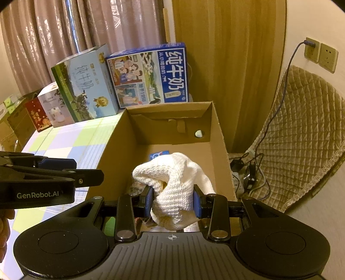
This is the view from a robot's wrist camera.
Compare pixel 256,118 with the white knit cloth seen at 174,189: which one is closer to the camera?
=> The white knit cloth seen at 174,189.
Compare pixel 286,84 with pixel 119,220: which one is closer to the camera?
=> Pixel 119,220.
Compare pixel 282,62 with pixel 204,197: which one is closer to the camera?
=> Pixel 204,197.
